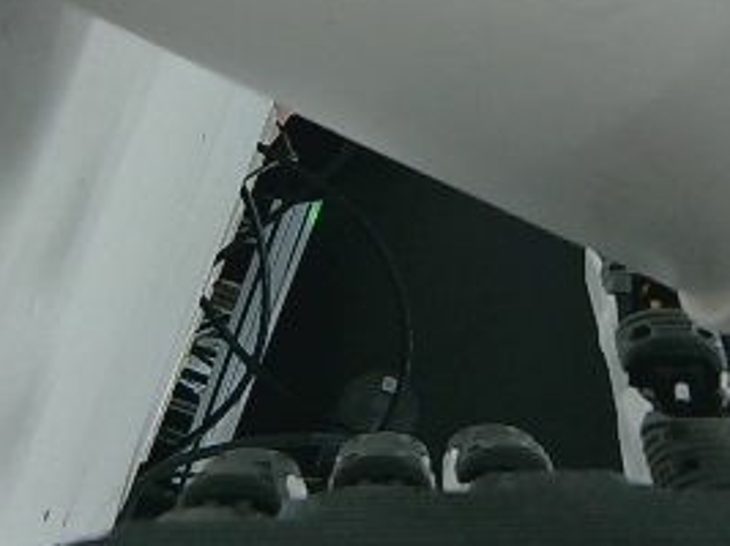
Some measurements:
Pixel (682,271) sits 15.3 cm from the camera.
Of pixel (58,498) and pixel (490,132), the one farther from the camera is pixel (58,498).
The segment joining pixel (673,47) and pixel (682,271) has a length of 3.1 cm.
